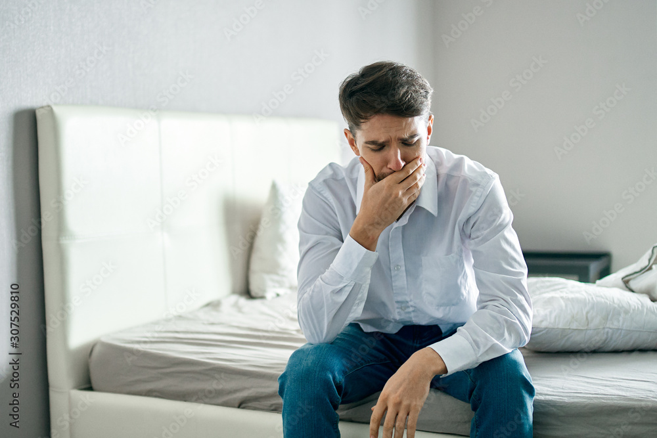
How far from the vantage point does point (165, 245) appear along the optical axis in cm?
189

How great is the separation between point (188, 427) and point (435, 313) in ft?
2.28

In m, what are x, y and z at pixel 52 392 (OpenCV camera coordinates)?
(-0.76, 0.48, 1.63)

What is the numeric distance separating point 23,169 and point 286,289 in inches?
40.8

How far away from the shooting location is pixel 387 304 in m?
1.35

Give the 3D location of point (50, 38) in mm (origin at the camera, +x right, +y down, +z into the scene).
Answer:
(-747, -486, 1598)

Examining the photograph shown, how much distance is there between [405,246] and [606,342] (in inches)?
21.3

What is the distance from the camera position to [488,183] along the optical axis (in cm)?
129

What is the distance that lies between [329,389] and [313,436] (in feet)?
0.30

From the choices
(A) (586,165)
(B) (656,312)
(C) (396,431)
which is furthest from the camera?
(A) (586,165)

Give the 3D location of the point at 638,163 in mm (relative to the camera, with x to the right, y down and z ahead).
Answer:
(1679, -303, 3219)

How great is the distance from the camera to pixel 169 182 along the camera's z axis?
6.29 feet

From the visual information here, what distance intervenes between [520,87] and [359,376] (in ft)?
9.06

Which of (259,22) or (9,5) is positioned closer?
(9,5)

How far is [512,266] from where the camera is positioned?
1219 millimetres

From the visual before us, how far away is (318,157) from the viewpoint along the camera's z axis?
108 inches

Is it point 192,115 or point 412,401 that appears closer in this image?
point 412,401

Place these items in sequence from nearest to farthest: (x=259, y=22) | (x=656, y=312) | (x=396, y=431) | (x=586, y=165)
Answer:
1. (x=396, y=431)
2. (x=656, y=312)
3. (x=259, y=22)
4. (x=586, y=165)

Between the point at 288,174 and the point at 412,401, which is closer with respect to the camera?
the point at 412,401

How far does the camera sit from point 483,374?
3.71 feet

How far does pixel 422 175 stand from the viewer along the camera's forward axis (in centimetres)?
131

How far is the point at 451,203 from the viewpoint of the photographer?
1.34 meters

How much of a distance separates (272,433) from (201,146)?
1046 mm
